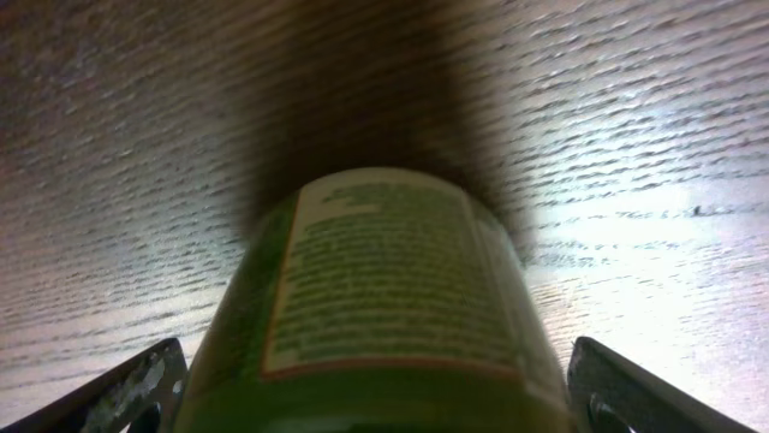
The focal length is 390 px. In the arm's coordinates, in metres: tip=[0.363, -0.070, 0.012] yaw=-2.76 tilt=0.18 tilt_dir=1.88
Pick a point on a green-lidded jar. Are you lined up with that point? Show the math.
Green-lidded jar: at (375, 336)
Going straight down, the gripper lands at: (381, 293)
Gap right in the picture ≈ 0.000 m
Gap up in the picture ≈ 0.043 m, ignoring height (the point only appears below the landing spot because of the viewpoint)
Picture right, in the arm's axes = (cos(yaw), sin(yaw)) = (cos(-2.76), sin(-2.76)) = (-0.928, -0.372)
Picture up, in the arm's axes = (-sin(yaw), cos(yaw)) = (0.372, -0.928)
Move = gap right · picture right + gap up · picture up = 0.000 · (-0.928, -0.372) + 0.043 · (0.372, -0.928) = (0.016, -0.040) m
New position = tip + move = (0.363, -0.070) + (0.016, -0.040) = (0.379, -0.110) m
Length of the move = √(0.016² + (-0.040)²) = 0.043 m
Lined up (within 0.02 m)? 0.043 ≥ 0.02, so no
